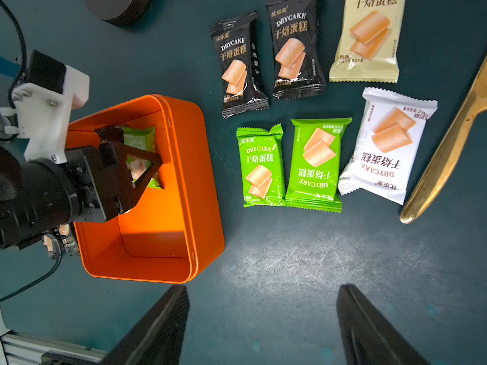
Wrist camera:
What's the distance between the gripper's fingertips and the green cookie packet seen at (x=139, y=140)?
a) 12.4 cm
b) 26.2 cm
b) 26.2 cm
